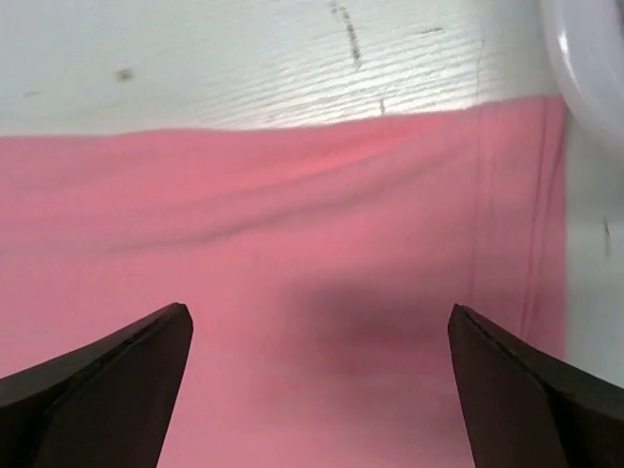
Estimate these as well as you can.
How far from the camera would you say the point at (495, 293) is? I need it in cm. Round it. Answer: 20
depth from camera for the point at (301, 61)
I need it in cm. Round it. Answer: 22
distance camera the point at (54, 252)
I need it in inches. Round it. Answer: 10
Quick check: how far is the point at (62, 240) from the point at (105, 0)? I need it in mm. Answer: 121
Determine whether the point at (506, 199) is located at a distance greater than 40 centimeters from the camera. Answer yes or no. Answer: no
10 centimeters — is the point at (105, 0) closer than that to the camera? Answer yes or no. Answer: no
